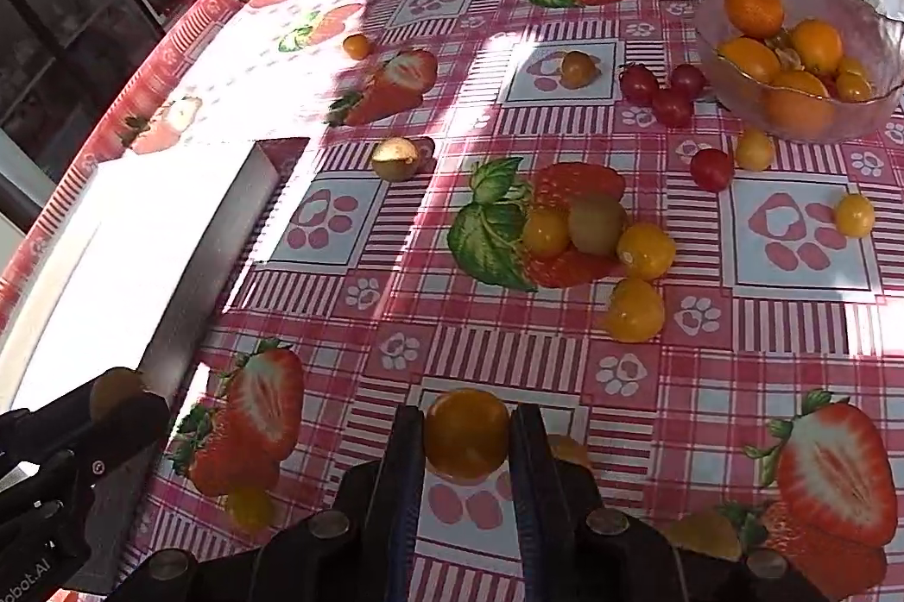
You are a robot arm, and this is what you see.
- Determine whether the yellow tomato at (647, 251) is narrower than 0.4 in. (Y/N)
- N
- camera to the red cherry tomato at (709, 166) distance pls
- approx. 21.8 cm
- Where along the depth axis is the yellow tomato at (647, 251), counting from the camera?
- approx. 20.3 cm
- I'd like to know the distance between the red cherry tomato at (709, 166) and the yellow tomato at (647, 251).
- approx. 5.8 cm
